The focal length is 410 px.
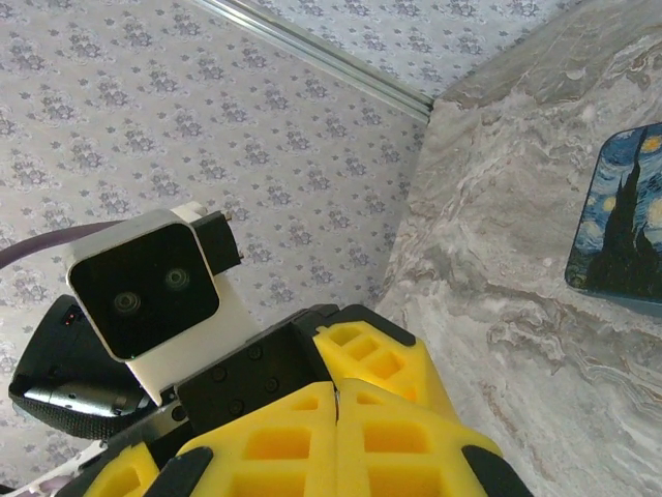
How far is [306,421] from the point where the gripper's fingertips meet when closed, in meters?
0.022

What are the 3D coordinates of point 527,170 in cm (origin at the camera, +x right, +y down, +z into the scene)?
(24.2, -9.8, 50.0)

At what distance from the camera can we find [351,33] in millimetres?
745

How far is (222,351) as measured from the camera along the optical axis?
0.544 ft

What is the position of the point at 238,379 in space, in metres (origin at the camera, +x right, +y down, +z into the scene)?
(-0.037, 0.051, 0.157)

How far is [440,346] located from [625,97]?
13.74 inches

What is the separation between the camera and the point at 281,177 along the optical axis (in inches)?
30.67

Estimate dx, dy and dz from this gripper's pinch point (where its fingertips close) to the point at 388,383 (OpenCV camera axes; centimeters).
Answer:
(1.6, 0.5, 2.7)

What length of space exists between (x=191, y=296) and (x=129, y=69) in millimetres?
704

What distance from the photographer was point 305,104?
80.1cm

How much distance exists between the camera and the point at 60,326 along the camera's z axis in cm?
19.8

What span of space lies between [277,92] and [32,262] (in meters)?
0.515

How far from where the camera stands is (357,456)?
6.1 cm

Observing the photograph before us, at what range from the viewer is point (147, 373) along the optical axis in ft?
0.504

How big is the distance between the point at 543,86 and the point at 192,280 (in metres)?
0.545

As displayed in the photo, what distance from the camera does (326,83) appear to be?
81.8 centimetres

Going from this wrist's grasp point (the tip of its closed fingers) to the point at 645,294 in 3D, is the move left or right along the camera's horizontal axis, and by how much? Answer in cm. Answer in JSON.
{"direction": "right", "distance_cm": 19.8}

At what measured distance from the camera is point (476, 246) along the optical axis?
0.541 m

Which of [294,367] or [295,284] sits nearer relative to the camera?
[294,367]

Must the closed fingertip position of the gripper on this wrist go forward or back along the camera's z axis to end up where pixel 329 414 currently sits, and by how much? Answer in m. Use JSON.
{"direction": "back", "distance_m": 0.019}

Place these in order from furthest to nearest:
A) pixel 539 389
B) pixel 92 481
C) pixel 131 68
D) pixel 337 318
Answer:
pixel 131 68
pixel 539 389
pixel 337 318
pixel 92 481

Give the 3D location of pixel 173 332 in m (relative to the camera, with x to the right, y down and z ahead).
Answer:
(-0.060, 0.032, 0.151)

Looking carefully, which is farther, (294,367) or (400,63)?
(400,63)

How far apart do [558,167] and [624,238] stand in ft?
0.670

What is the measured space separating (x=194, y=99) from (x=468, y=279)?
0.565 meters

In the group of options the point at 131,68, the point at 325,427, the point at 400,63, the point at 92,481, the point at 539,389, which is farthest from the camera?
the point at 400,63

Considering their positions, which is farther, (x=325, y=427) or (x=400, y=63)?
(x=400, y=63)
